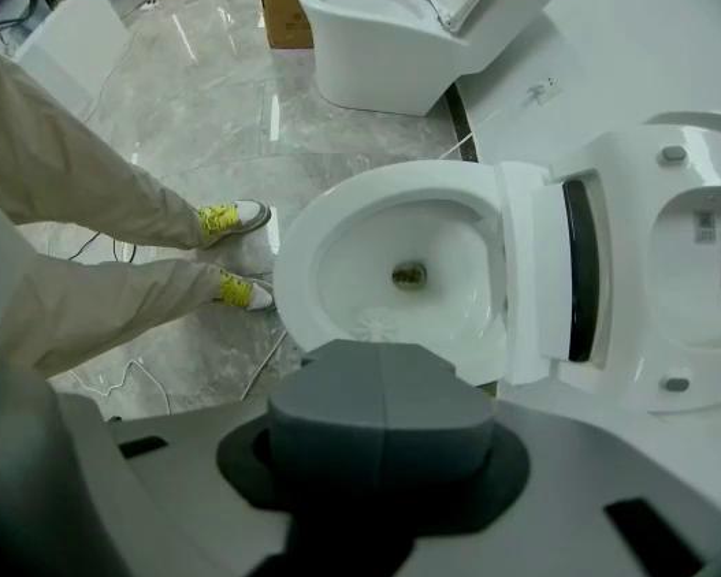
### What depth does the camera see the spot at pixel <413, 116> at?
Estimated at 68.2 centimeters.

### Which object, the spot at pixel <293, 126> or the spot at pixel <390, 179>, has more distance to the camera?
I think the spot at pixel <293, 126>.

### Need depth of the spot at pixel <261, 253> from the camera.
62.1 centimeters.

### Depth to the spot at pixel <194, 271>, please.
Looks like 41.5 centimeters.

